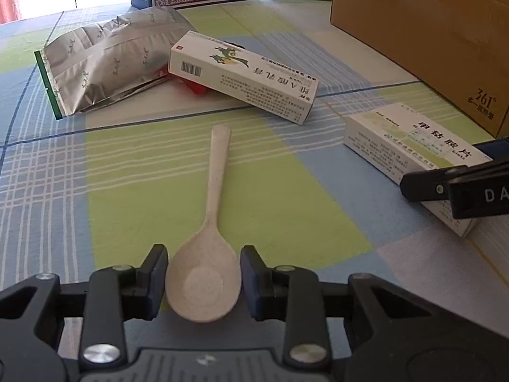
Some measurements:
The small carton at (224, 67) length?
A. 209 mm
B. 125 mm
Answer: B. 125 mm
